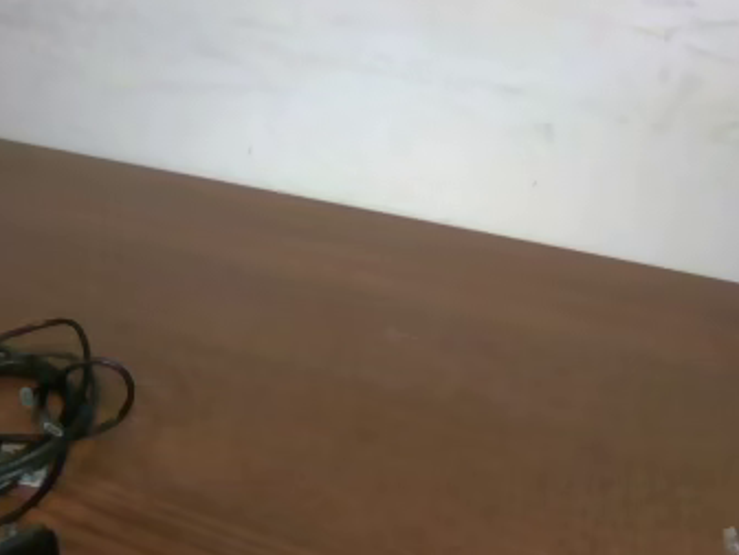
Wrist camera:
(1) I wonder if the surface at (100, 291) is further away from the camera than the surface at (381, 137).
Solution: no
(2) When you look at this picture and think about how far things are from the camera, which would you say is nearer, the surface at (511, 278) or the surface at (42, 408)?
Solution: the surface at (42, 408)
(3) how far away is the surface at (568, 468) from the camera in this shot
Give it in centimetres.
Solution: about 36.8 cm
(4) What depth would a depth sensor at the camera report for the surface at (610, 468)? Give it in centimetres.
Solution: about 37.0 cm
